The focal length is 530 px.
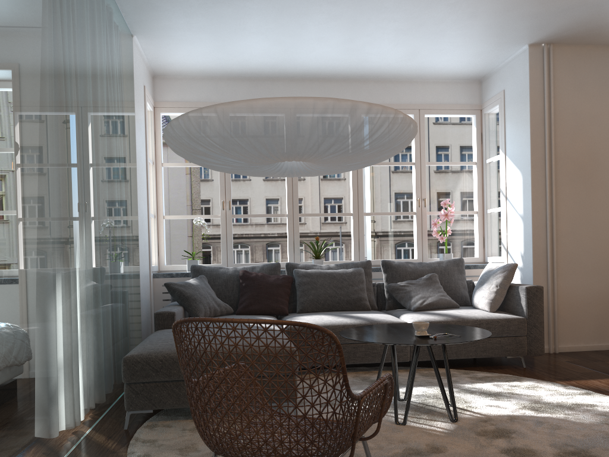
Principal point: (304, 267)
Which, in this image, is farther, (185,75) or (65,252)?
(185,75)

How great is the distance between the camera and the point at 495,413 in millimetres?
2959

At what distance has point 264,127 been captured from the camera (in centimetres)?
249

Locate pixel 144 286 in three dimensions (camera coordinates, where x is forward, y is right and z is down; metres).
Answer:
(4.57, -1.39, 0.16)

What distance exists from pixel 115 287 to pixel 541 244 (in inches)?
144

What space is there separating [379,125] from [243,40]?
95.4 inches

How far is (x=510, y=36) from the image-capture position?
4.55 m

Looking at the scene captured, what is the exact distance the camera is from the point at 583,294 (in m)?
4.83

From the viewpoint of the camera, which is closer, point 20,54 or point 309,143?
point 20,54

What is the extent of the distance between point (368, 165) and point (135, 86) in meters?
2.35

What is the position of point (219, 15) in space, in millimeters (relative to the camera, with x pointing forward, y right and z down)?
(4033, -654, -1934)

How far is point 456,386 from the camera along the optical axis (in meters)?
3.59

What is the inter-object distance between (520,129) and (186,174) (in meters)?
59.2

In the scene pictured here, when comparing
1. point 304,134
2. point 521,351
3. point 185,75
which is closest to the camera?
point 304,134

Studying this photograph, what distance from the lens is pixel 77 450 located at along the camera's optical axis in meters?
2.57

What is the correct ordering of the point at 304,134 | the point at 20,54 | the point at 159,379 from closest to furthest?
the point at 20,54 → the point at 304,134 → the point at 159,379

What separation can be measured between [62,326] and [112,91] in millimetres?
1868

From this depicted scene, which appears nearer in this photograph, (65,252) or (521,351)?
(65,252)

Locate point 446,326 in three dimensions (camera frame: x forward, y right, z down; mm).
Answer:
(3225, 870, 357)

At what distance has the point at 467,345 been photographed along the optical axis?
4101mm

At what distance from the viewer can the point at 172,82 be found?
17.4 feet

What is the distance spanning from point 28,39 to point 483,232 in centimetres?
472

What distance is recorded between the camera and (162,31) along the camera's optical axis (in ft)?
14.0
